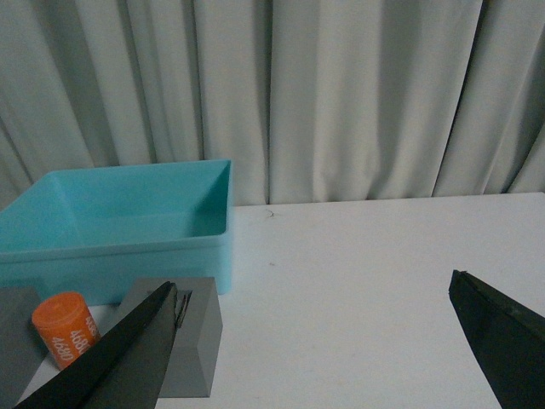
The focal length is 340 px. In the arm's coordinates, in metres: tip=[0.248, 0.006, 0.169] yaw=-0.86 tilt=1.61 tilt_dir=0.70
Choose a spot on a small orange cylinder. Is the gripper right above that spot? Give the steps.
Small orange cylinder: at (63, 321)
Going straight down, the gripper lands: below the picture
Error right in the picture ≈ -0.216 m
Error up in the picture ≈ 0.158 m
Picture right, in the arm's axes = (cos(yaw), sin(yaw)) = (cos(-0.86), sin(-0.86)) = (0.652, -0.758)
Picture up, in the arm's axes = (-sin(yaw), cos(yaw)) = (0.758, 0.652)
Move = error right × picture right + error up × picture up = -0.216 × (0.652, -0.758) + 0.158 × (0.758, 0.652) = (-0.021, 0.267) m
New position = tip + move = (0.248, 0.006) + (-0.021, 0.267) = (0.227, 0.273) m
Length of the move = √((-0.021)² + 0.267²) = 0.268 m
Lined up (within 0.02 m)? 0.268 ≥ 0.02, so no
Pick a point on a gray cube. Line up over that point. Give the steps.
Gray cube: at (23, 349)
Going straight down, the gripper lands: below the picture
Error right in the picture ≈ -0.278 m
Error up in the picture ≈ 0.166 m
Picture right, in the arm's axes = (cos(yaw), sin(yaw)) = (cos(-0.86), sin(-0.86)) = (0.652, -0.758)
Picture up, in the arm's axes = (-sin(yaw), cos(yaw)) = (0.758, 0.652)
Move = error right × picture right + error up × picture up = -0.278 × (0.652, -0.758) + 0.166 × (0.758, 0.652) = (-0.055, 0.319) m
New position = tip + move = (0.248, 0.006) + (-0.055, 0.319) = (0.193, 0.325) m
Length of the move = √((-0.055)² + 0.319²) = 0.324 m
Lined up before moving (within 0.02 m)? 0.324 ≥ 0.02, so no
